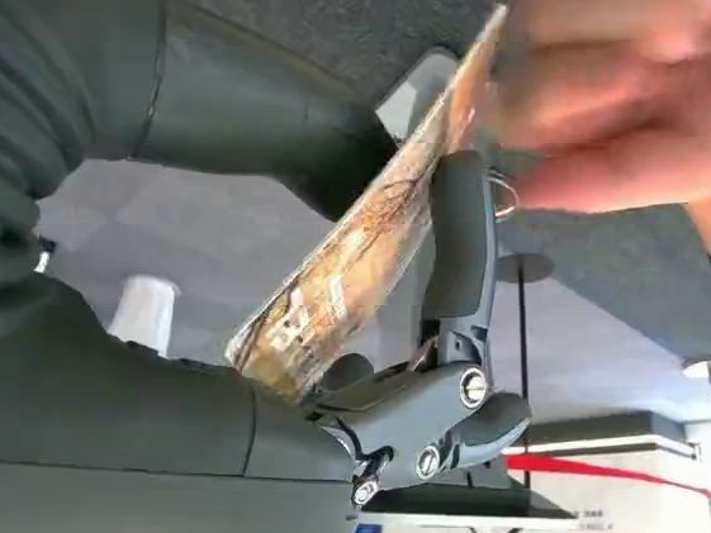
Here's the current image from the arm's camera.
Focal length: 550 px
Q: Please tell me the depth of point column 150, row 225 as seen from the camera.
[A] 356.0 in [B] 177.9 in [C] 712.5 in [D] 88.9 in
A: [D] 88.9 in
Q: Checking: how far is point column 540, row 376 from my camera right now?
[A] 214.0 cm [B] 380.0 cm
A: [B] 380.0 cm
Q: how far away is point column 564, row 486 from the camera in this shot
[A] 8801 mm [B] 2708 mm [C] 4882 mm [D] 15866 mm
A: [C] 4882 mm
